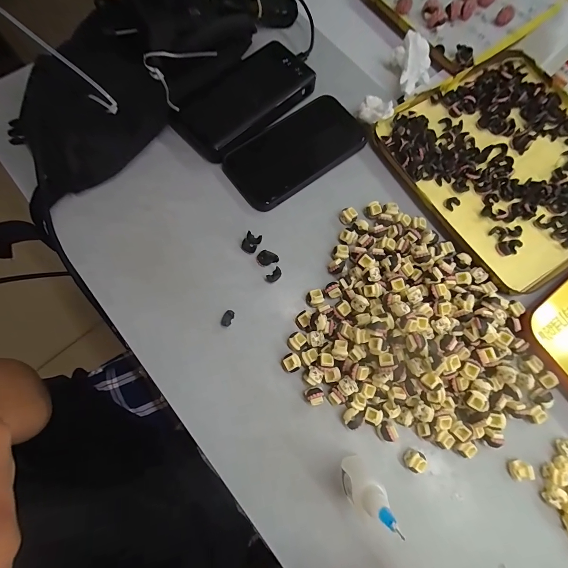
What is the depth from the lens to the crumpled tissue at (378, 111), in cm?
34.2
